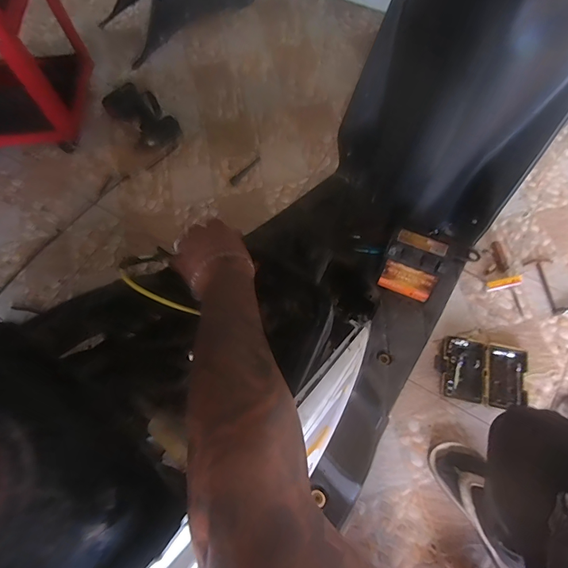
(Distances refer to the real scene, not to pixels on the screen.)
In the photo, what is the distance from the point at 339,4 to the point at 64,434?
174.2 centimetres

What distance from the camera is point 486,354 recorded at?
0.94 meters

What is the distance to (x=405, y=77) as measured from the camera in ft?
2.26

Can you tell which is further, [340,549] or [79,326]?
[79,326]

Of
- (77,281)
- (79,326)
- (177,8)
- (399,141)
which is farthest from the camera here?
(177,8)

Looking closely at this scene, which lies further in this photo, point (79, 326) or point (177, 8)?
point (177, 8)

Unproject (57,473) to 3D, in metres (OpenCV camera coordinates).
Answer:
(-0.141, 0.118, 0.249)

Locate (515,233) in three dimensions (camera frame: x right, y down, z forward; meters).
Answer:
(0.637, -0.139, 1.100)

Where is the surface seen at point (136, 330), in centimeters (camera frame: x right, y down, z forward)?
(-18.8, 6.0, 51.0)

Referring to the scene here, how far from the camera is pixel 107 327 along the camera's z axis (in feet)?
1.62

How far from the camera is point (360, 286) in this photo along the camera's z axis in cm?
78.3

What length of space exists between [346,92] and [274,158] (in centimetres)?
36.5

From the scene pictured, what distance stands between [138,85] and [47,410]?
4.556ft

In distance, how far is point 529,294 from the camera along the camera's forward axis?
1.02 metres

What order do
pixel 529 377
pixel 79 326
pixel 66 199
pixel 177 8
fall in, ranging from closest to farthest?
pixel 79 326, pixel 529 377, pixel 66 199, pixel 177 8

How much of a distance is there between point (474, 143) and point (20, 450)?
78.9 centimetres

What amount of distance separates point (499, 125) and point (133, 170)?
975 millimetres

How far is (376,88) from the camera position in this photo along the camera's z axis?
72.3 cm

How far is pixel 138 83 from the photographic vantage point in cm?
139.6

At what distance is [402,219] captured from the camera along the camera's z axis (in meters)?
0.87

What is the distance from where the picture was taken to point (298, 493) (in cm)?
21.0

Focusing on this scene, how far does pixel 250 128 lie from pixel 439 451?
40.91 inches

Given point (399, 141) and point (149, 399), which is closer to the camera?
point (149, 399)
